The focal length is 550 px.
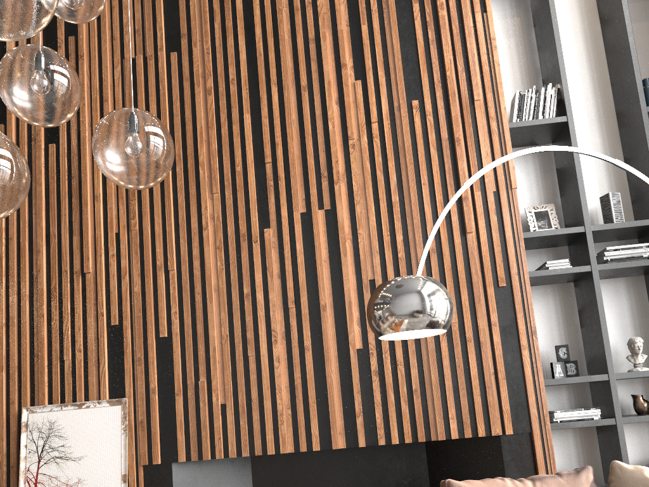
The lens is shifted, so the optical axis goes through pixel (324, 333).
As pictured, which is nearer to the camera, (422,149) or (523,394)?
(523,394)

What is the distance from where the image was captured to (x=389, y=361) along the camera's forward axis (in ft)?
11.9

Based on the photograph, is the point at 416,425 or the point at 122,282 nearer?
the point at 416,425

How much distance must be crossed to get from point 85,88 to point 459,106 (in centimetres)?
268

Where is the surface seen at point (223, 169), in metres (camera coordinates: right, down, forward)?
(-0.71, -1.16, 3.91)

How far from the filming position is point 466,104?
3.82m

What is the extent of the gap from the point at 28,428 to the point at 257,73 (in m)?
2.93

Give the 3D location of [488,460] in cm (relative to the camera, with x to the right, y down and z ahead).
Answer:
(107, 82, 360)

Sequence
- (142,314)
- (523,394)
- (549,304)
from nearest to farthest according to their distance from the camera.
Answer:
(523,394), (142,314), (549,304)

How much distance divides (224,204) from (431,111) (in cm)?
157

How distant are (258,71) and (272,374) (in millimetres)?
2162

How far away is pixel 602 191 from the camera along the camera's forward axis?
13.7ft

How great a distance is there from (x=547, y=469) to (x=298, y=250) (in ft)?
7.01

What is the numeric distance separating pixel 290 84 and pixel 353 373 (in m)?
2.12

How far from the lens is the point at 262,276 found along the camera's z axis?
3.78m

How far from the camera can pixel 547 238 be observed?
12.8 ft

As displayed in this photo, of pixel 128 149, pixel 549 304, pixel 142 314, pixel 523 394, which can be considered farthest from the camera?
pixel 549 304

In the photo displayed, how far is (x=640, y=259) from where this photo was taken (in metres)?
3.84

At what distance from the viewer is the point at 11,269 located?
3.89 meters

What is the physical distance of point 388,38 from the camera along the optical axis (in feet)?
12.9

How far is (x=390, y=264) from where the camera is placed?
3.71 meters

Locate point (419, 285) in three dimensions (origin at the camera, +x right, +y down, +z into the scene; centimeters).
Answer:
(33, -17, 194)

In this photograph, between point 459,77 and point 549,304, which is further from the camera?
point 549,304
